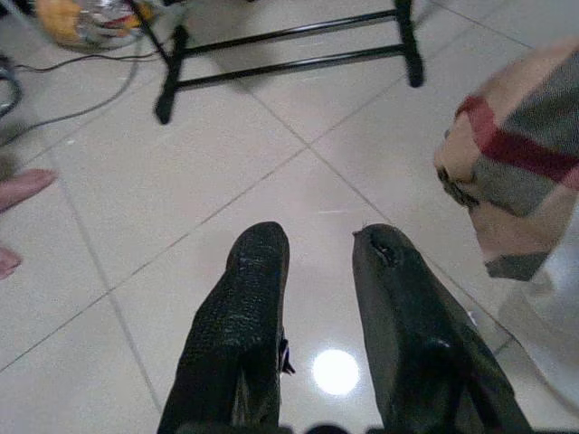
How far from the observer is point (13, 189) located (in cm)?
105.2

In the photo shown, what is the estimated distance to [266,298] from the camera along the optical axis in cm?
6.5

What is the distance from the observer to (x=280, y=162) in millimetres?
940

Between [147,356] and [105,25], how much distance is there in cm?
110.6

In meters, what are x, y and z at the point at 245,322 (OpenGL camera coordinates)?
(-0.008, -0.018, -0.061)

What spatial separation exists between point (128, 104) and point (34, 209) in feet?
1.385

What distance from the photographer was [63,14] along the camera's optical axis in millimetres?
1230

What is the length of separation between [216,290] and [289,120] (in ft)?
3.174

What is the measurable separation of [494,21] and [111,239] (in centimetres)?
121.3

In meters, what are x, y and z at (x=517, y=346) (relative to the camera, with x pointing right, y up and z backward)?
(0.389, -0.225, -0.626)

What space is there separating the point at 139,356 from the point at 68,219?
462mm

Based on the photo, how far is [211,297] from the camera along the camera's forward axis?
0.226ft

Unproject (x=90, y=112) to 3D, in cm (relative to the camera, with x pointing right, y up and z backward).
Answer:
(-66.1, 34.2, -119.5)

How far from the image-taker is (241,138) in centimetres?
100.4

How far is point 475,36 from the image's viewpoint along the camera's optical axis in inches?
40.01

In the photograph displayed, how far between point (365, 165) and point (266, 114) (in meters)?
0.328

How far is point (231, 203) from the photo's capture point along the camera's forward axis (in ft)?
2.998

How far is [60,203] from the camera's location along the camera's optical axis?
40.70 inches
